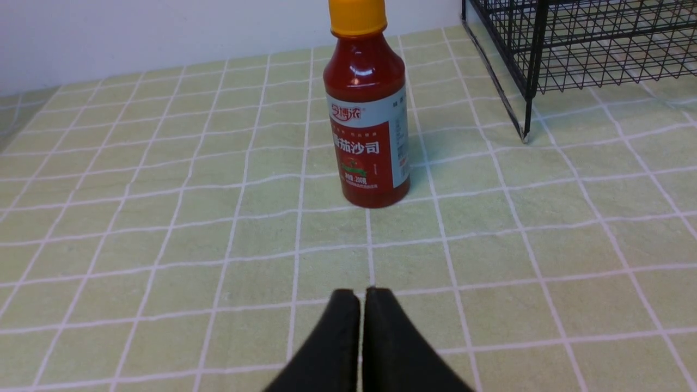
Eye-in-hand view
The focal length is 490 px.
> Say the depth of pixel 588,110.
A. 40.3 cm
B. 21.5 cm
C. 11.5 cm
A
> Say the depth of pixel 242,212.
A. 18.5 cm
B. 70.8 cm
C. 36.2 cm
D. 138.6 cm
C
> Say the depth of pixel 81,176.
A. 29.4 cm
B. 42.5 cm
B
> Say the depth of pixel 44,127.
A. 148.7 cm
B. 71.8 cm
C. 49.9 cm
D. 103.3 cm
C
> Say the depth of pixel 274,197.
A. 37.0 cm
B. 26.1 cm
A
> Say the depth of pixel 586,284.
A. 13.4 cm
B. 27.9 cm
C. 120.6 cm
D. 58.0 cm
B
